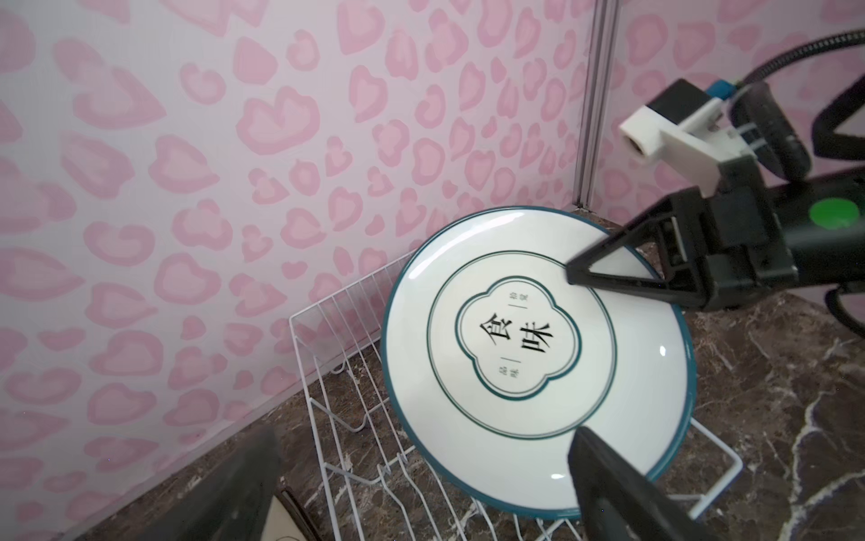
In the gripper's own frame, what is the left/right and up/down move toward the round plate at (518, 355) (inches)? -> Right by 2.7 inches, down by 2.4 inches.
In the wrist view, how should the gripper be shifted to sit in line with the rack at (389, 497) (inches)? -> Left by 1.7 inches, down by 13.0 inches.
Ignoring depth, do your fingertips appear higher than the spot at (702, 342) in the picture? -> No.
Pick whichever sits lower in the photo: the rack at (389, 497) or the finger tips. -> The rack at (389, 497).
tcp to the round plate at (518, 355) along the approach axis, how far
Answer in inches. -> Approximately 4.1 inches.
